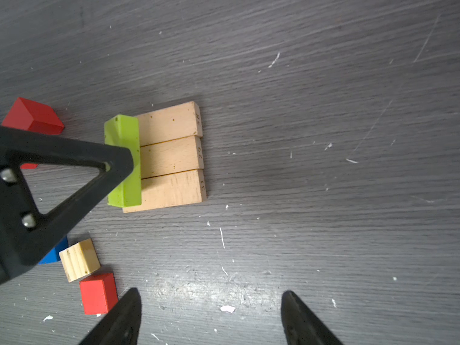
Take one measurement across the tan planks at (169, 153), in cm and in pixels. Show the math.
Real size ≈ 2.5 cm
Endpoints: (167, 141), (173, 173)
Size in the image = √((173 - 167)² + (173 - 141)²) = 33 px
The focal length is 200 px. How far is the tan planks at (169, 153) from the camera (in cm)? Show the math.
Depth = focal length × real size / size in the image = 200 × 2.5 / 33 = 15.2 cm
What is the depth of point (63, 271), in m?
0.223
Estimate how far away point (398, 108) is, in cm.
13.1
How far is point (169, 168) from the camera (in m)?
0.165
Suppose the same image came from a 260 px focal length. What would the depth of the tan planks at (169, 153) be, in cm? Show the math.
Depth = focal length × real size / size in the image = 260 × 2.5 / 33 = 19.7 cm
